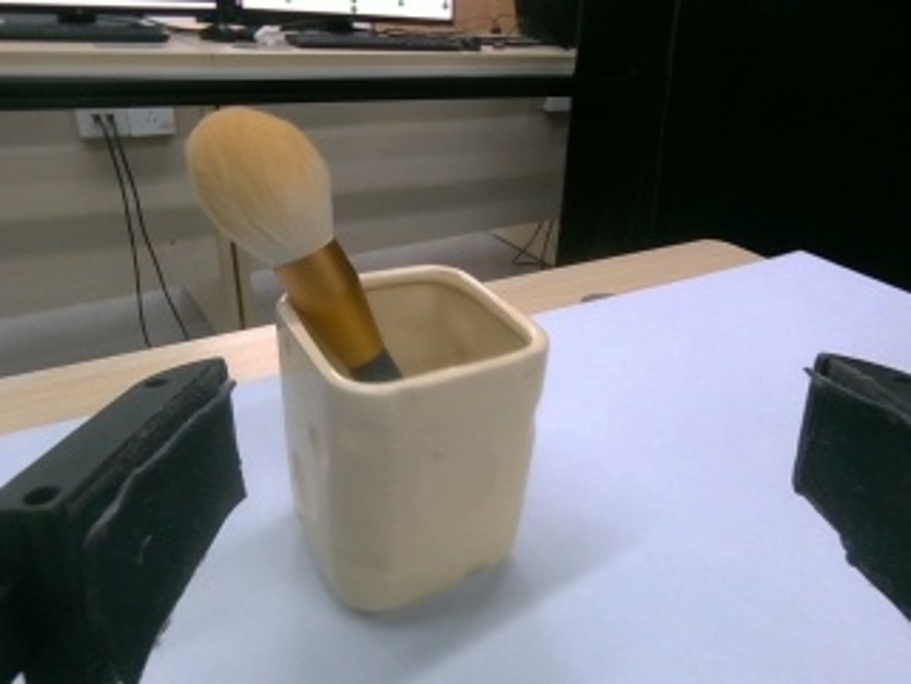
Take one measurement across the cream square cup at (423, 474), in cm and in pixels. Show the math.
Real size ≈ 13.0 cm
Edges: (406, 270), (433, 594)
Size in pixels = √((433 - 406)² + (594 - 270)²) = 325 px
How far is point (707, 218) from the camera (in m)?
1.433
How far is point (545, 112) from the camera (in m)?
1.769
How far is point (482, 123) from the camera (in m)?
1.673
